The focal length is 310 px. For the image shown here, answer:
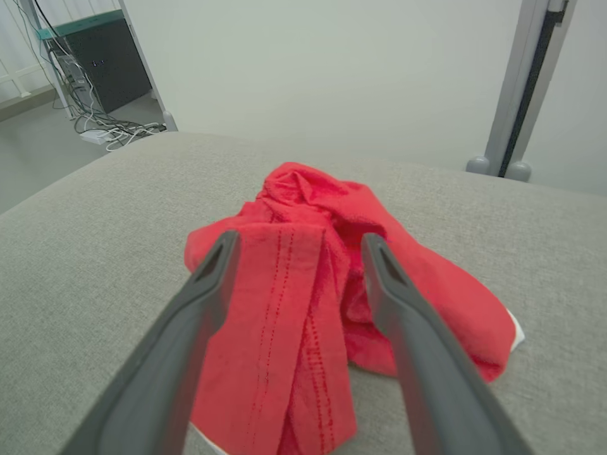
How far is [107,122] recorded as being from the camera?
178.4cm

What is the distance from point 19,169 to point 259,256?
2.003m

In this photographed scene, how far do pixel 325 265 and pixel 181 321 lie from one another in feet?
0.237

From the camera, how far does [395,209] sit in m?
0.303

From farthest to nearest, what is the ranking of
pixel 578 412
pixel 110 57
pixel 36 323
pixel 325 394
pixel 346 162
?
pixel 110 57, pixel 346 162, pixel 36 323, pixel 578 412, pixel 325 394

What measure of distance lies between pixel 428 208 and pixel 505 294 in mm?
109

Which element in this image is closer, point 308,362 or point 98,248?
point 308,362

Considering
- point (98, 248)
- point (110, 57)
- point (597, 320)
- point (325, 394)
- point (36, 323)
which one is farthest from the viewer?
point (110, 57)

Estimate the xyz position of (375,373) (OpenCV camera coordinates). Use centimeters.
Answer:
(4.3, 8.8, 18.6)

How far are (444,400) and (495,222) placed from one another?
0.264 metres

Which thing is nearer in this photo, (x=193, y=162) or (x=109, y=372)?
(x=109, y=372)

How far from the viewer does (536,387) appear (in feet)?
0.555

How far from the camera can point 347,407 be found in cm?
13.5

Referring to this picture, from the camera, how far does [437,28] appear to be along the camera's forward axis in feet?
1.625

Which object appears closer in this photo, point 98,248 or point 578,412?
point 578,412

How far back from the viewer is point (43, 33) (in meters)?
1.563

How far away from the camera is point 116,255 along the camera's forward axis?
304 mm

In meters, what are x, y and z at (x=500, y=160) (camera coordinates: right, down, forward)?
(0.371, -0.127, 0.574)

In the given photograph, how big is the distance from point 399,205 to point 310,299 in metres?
0.208

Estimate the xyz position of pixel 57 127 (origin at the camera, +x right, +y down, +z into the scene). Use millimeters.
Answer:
(-1546, -628, 1900)

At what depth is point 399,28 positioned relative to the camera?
20.69 inches

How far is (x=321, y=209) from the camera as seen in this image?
0.497 ft

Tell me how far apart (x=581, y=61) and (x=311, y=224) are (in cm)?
54.8
